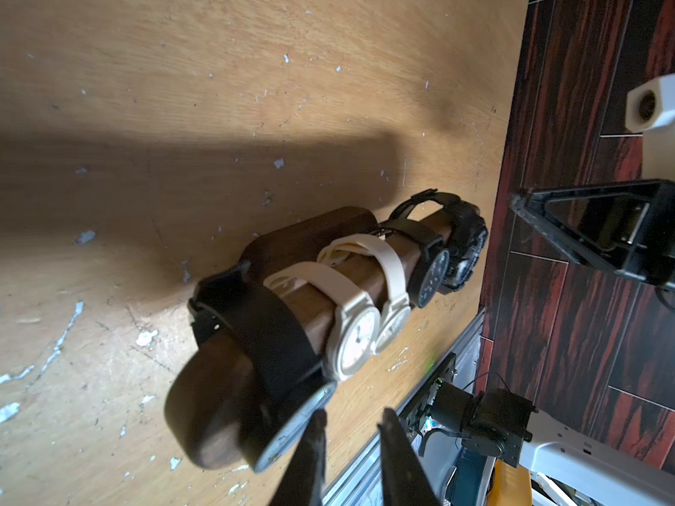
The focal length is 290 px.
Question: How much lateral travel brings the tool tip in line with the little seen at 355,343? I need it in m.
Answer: 0.003 to the right

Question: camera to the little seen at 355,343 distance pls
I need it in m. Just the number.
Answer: 0.126

